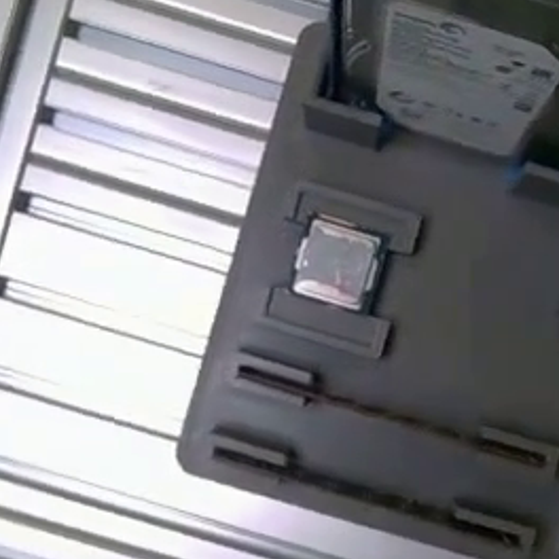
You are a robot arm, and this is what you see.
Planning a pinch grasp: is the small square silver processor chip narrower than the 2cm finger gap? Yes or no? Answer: no
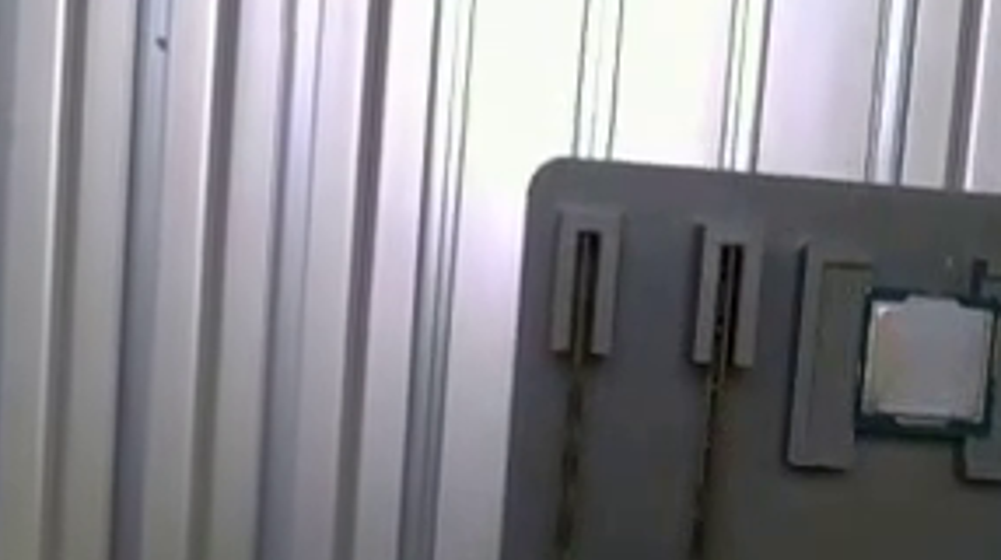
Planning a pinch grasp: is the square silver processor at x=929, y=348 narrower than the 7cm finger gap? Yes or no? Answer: yes
